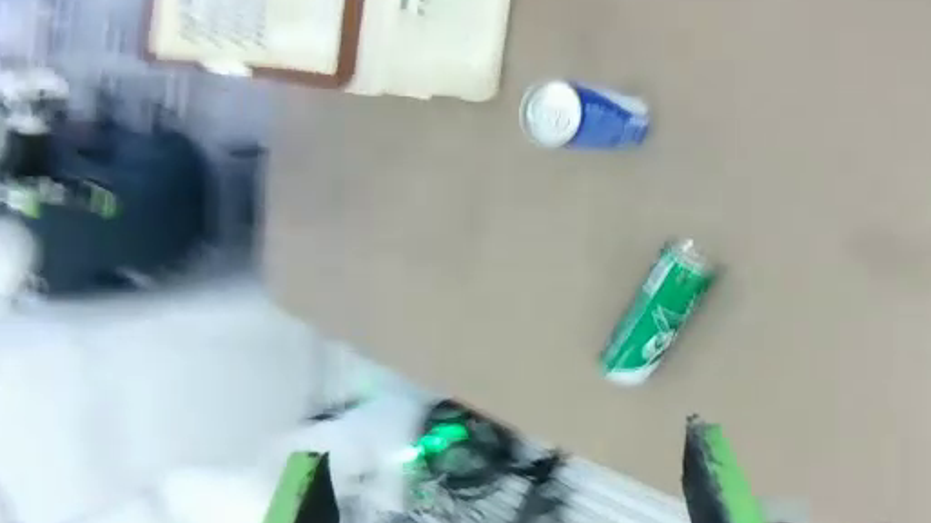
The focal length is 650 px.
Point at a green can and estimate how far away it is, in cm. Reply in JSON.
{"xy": [677, 282], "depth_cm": 53.7}
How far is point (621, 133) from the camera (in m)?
0.540
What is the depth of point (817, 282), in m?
0.510
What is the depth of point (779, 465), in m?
0.552
